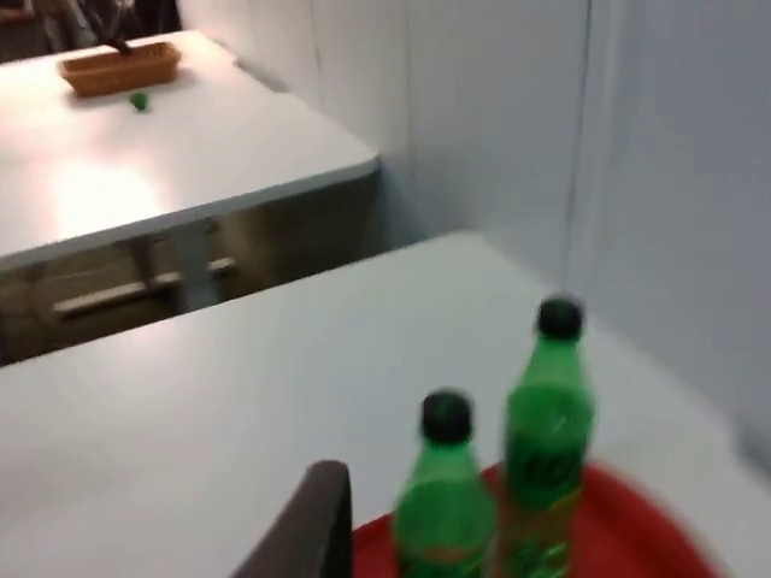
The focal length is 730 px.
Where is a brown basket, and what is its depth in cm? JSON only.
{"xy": [118, 68], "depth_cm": 180.3}
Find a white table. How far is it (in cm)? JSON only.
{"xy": [242, 399], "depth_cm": 80.1}
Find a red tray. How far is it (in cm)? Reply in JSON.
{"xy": [639, 530], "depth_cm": 61.6}
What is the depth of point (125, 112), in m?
1.690
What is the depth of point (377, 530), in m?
0.623
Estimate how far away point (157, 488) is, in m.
0.695
